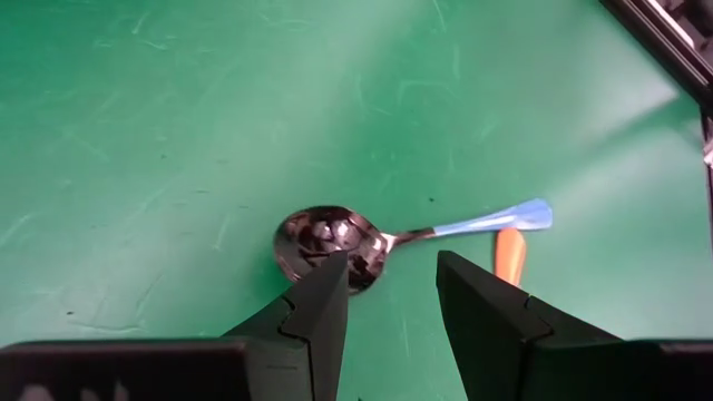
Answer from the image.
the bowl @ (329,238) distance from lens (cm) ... 13.2
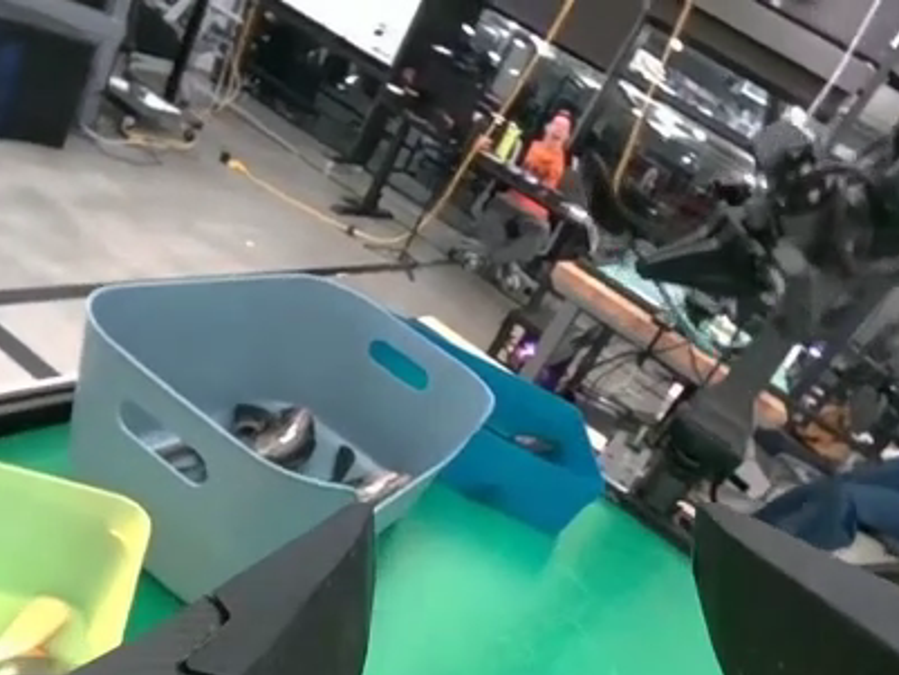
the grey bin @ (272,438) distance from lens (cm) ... 53.0
